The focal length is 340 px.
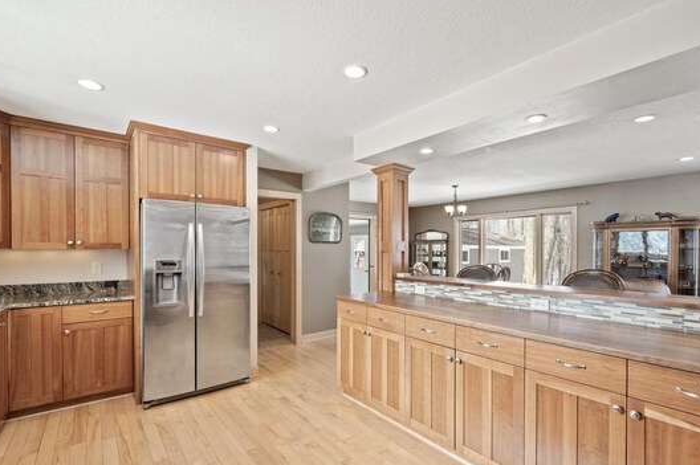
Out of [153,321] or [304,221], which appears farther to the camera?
[304,221]

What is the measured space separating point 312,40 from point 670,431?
239 cm

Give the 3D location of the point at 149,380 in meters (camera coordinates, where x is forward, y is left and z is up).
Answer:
(2.98, 1.72, -1.28)

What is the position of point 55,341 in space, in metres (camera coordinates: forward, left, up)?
(2.91, 2.43, -0.91)

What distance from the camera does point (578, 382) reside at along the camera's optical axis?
1.54 metres

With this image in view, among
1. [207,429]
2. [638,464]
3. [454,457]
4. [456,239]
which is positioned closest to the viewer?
[638,464]

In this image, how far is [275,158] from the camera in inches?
166

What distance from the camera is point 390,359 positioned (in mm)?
2608

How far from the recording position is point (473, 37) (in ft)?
5.89

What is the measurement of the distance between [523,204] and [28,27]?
22.9 feet

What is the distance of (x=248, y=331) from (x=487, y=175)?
12.8 ft

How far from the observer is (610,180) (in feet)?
17.3

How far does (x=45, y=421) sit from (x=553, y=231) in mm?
7242

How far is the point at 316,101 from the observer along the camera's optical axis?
262 centimetres

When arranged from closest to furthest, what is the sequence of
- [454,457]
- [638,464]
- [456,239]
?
[638,464]
[454,457]
[456,239]

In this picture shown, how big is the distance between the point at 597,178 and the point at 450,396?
4680 millimetres

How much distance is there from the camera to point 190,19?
5.67 feet

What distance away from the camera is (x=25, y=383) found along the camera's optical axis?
2806mm

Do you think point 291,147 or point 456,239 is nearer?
point 291,147

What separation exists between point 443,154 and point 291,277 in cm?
301

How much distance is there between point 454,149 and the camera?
9.61ft

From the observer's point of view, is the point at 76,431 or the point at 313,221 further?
the point at 313,221

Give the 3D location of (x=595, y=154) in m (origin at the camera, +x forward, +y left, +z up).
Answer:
(3.83, -2.79, 0.88)
